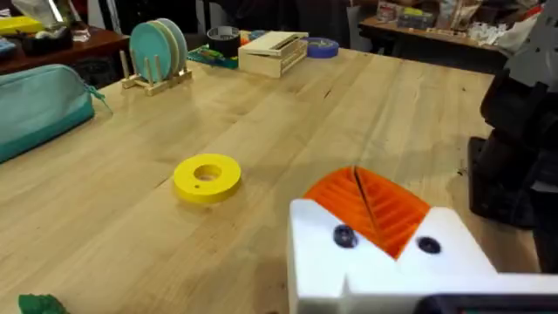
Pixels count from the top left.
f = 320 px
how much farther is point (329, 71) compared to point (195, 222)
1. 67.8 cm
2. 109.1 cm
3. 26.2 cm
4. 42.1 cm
4. 42.1 cm
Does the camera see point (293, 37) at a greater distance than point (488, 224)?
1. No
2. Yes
2. Yes
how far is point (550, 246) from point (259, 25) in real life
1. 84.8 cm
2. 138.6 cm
2. 138.6 cm
